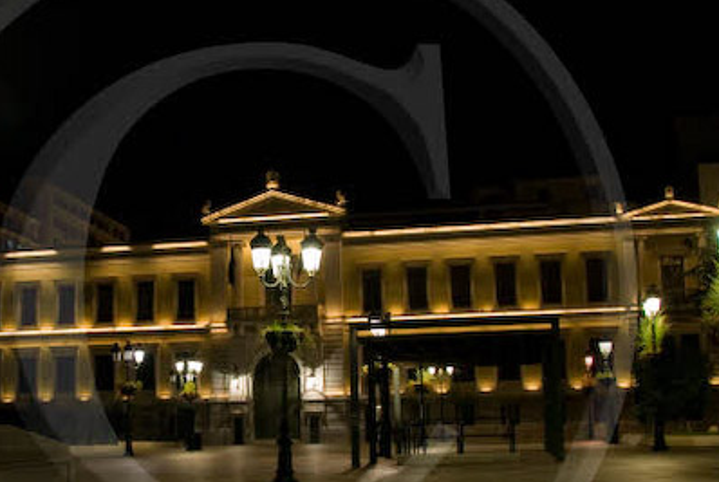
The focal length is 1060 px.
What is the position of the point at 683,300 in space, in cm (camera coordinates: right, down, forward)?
(1510, 285, 5181)

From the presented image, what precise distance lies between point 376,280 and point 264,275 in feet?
120

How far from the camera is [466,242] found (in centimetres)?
5434

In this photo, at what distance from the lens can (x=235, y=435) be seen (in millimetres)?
41725

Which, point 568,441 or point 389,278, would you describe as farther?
point 389,278

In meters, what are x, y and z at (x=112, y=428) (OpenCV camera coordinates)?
(-11.44, 8.73, 48.28)

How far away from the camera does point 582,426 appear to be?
155ft

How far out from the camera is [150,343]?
2202 inches

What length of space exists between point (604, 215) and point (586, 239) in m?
1.40

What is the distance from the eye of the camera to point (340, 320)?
53296 mm

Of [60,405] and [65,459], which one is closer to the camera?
[65,459]

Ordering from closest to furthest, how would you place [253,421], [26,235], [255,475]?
[255,475] → [253,421] → [26,235]

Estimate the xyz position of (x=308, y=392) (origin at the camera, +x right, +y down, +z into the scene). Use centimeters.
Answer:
(-255, 747, 5212)

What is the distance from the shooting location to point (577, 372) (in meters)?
51.8

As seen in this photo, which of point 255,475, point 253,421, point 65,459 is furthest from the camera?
point 253,421

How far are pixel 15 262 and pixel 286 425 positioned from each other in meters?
45.2

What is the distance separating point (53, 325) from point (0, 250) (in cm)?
712

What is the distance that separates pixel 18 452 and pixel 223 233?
47.1 meters

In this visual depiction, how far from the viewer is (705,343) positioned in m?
51.6

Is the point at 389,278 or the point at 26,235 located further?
the point at 26,235

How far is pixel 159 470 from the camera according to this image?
22.7 m

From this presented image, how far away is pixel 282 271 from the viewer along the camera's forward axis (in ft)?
58.9

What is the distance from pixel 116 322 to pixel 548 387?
35.8 meters
